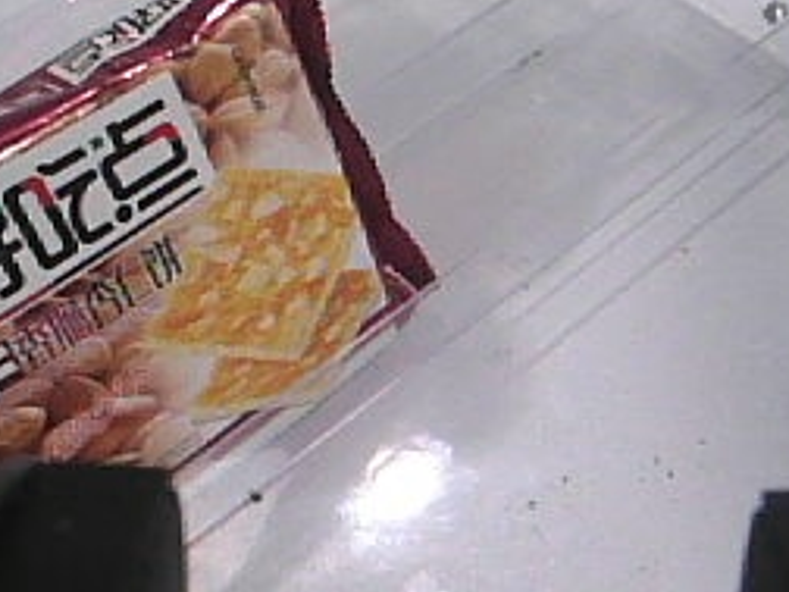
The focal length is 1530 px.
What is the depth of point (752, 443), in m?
0.444
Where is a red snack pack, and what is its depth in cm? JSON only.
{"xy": [142, 255], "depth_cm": 38.6}
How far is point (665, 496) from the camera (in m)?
0.434
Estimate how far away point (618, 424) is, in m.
0.450
